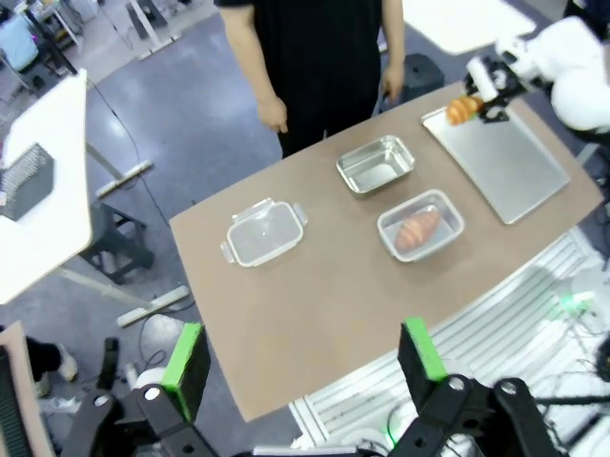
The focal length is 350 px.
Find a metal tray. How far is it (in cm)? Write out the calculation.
Position in the image: (384, 161)
Edge pixels: (345, 180), (406, 149)
Size in the image = sqrt((406 - 345)^2 + (180 - 149)^2) = 68 px
Real size ≈ 18.7 cm
Depth = focal length * real size / size in the image = 350 * 18.7 / 68 = 96.2 cm
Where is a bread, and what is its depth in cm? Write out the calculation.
Position in the image: (417, 228)
Edge pixels: (411, 216), (424, 243)
Size in the image = sqrt((424 - 411)^2 + (243 - 216)^2) = 30 px
Real size ≈ 7.2 cm
Depth = focal length * real size / size in the image = 350 * 7.2 / 30 = 84.0 cm
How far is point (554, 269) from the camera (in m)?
0.861
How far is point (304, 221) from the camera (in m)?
0.891
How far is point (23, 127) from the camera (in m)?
1.431
